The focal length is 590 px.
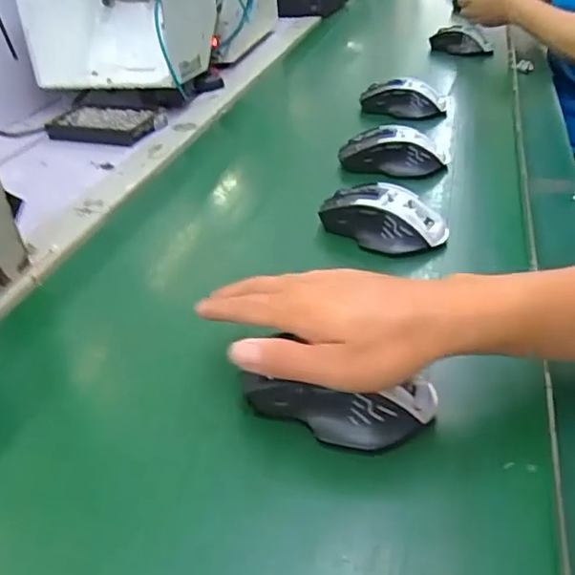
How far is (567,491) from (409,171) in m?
0.398

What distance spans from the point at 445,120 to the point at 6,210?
0.542 m

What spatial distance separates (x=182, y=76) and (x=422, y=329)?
64.6cm

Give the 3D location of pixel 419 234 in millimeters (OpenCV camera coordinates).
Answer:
(111, -45, 495)

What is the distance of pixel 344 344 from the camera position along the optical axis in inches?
11.97

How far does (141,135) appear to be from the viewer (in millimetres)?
762

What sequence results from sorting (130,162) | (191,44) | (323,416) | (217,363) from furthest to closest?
(191,44)
(130,162)
(217,363)
(323,416)

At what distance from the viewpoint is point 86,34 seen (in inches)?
36.72

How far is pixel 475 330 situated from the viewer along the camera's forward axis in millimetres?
307

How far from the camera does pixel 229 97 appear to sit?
2.932 ft

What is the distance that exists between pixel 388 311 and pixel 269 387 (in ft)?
0.276

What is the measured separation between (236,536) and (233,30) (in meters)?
0.865

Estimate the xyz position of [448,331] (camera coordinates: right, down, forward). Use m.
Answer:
(0.083, 0.023, 0.303)

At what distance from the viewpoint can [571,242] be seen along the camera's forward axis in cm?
57.0

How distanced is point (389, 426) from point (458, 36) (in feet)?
2.946

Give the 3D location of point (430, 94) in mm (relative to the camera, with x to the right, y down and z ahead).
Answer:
(186, -251, 766)

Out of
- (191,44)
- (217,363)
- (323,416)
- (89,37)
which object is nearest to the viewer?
(323,416)

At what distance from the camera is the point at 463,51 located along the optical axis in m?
1.024

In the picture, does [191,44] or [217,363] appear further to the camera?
[191,44]

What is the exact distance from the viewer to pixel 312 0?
1.326 meters

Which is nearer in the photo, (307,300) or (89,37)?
(307,300)

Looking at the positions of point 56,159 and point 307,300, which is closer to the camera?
point 307,300

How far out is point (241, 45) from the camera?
104.5 cm
